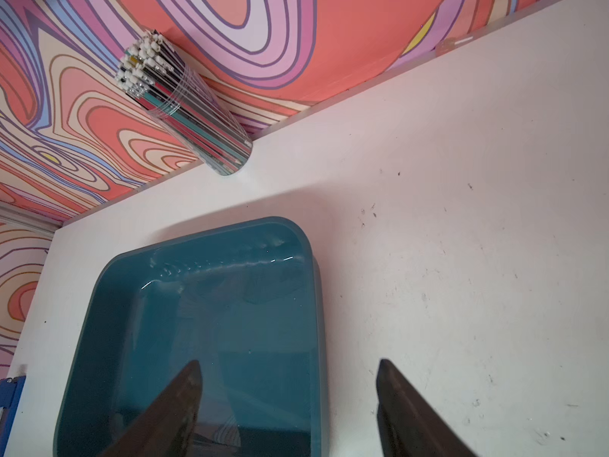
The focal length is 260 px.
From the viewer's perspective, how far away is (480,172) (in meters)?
0.28

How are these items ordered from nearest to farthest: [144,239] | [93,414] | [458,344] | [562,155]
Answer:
[458,344]
[562,155]
[93,414]
[144,239]

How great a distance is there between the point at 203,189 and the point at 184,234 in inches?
3.17

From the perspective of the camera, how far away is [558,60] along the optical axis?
287mm

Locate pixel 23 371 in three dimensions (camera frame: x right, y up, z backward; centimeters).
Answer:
(-57.1, -27.1, -49.0)

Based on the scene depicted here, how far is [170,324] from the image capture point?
37.0 cm

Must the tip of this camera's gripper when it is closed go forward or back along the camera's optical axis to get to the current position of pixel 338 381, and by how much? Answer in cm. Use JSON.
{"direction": "forward", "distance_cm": 16.4}

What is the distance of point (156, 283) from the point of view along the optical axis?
40.9 cm

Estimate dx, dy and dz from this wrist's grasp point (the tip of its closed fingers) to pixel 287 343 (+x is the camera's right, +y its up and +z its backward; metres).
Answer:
(-0.016, -0.072, -0.198)

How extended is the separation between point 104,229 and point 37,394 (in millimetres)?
305

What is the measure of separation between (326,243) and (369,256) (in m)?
0.05

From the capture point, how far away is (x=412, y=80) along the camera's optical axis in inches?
13.88

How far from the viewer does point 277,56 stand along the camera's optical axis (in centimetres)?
36.3

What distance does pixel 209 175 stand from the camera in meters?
0.46

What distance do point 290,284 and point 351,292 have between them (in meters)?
0.08

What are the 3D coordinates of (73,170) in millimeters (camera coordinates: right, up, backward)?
(-498, 116, -526)

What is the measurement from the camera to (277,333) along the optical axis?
30.2cm

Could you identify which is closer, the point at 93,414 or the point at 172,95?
the point at 172,95

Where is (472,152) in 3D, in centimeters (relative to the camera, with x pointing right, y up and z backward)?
(18.2, 7.7, -28.8)

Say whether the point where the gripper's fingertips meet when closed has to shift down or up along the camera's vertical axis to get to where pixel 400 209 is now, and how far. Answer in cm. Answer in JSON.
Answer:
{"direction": "up", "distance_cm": 7.1}

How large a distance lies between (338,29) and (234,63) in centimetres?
15.1

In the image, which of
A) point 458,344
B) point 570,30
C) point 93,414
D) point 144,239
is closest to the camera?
point 458,344

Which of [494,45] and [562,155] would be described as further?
[494,45]

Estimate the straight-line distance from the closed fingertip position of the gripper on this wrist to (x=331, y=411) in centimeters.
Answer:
19.8

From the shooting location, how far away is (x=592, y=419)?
0.19 m

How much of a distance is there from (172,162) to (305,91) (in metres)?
0.30

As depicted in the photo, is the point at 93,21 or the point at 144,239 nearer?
the point at 93,21
